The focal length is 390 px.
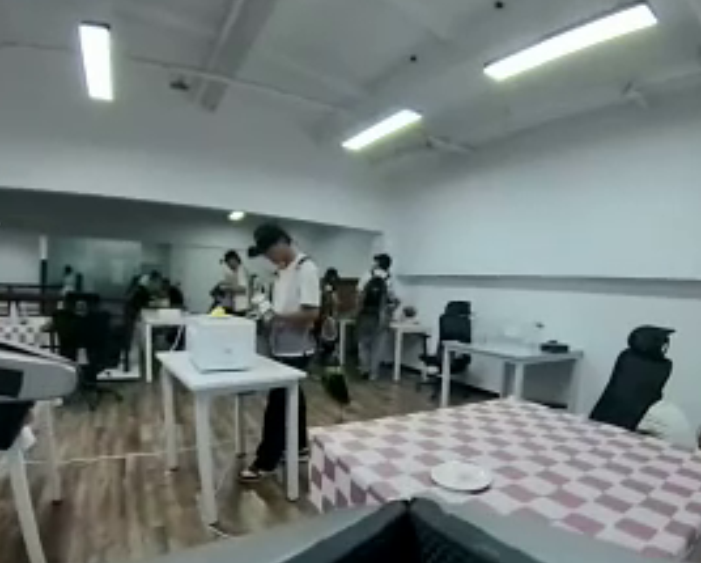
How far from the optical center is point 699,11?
1.498 m

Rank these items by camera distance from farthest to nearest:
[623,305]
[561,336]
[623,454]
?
1. [561,336]
2. [623,305]
3. [623,454]

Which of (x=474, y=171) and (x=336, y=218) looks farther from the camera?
(x=336, y=218)

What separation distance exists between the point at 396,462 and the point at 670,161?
324.4 cm

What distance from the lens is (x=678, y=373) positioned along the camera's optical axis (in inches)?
95.22

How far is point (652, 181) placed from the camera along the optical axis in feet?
8.746

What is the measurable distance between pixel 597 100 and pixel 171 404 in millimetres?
4064

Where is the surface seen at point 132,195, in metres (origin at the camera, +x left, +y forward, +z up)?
(2.406, 4.171, 0.960)

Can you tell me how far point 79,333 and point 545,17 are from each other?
14.884 feet

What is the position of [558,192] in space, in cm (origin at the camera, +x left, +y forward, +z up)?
(-198.1, 346.8, 89.6)

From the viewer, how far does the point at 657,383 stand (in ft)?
4.666

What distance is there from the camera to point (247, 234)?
19.552 feet

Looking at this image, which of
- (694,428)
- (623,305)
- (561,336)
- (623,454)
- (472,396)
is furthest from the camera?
(472,396)

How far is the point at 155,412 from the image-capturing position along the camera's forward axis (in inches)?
133.87

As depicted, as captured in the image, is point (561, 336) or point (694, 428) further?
point (561, 336)

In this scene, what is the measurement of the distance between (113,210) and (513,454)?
5.603 meters

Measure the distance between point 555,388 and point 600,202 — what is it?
1.828 m

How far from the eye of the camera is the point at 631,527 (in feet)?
1.952

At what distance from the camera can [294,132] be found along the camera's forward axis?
196.68 inches

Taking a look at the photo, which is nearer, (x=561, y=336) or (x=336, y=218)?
(x=561, y=336)

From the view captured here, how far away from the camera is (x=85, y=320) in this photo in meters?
3.213

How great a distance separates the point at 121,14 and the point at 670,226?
4.974 meters

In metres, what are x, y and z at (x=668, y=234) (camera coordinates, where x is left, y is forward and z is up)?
(-2.499, 2.546, 0.425)
